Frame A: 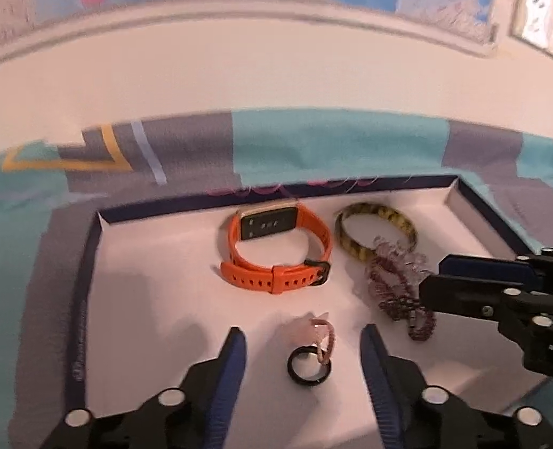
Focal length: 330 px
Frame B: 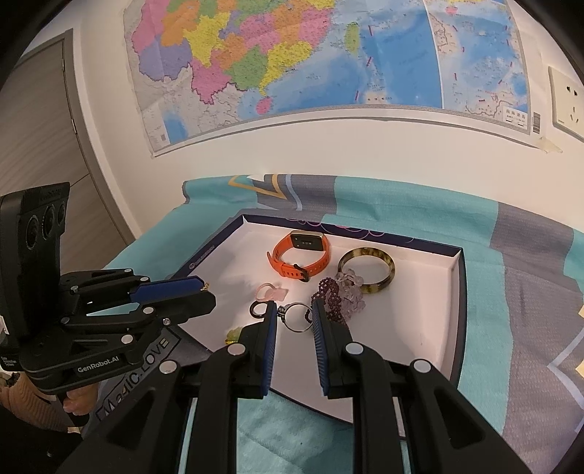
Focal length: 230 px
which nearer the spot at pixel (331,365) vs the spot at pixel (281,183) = spot at pixel (331,365)
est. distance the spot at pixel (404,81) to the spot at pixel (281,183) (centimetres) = 27
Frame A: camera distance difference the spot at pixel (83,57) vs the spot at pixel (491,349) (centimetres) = 7
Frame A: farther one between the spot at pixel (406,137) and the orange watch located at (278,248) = spot at pixel (406,137)
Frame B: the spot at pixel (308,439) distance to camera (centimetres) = 12
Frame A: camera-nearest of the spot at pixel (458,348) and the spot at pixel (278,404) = spot at pixel (278,404)
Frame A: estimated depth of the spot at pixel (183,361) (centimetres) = 15
